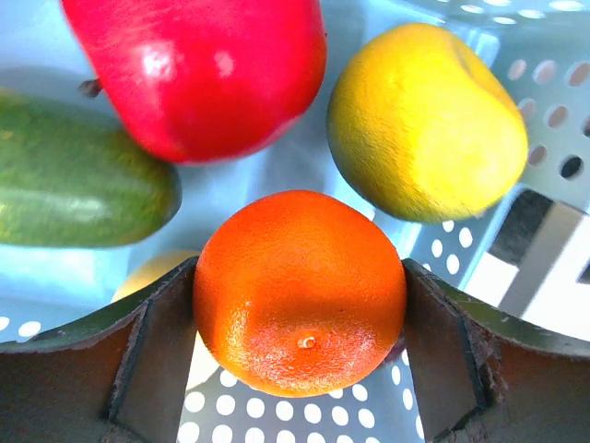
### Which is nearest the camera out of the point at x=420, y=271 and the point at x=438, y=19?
the point at x=420, y=271

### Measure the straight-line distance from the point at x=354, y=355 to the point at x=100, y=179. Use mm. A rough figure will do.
about 103 mm

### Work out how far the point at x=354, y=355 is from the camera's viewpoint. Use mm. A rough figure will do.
about 110 mm

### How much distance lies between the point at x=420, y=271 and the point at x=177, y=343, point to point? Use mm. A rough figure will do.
about 86 mm

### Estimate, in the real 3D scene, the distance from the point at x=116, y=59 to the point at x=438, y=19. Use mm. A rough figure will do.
about 138 mm

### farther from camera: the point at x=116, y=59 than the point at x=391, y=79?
no

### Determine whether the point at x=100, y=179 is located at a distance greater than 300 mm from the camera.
no

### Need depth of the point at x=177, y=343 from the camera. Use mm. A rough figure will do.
about 116 mm

